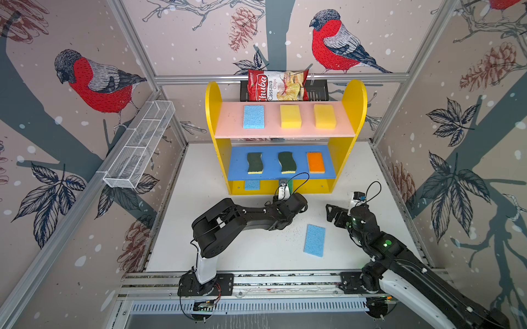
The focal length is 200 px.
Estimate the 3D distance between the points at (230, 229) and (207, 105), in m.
0.382
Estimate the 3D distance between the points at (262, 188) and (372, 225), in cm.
52.8
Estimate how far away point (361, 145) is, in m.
1.222
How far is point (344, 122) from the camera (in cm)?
73.6
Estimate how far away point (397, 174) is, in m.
1.066
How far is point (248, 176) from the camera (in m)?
0.899
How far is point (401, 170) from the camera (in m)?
1.023
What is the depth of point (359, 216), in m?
0.605
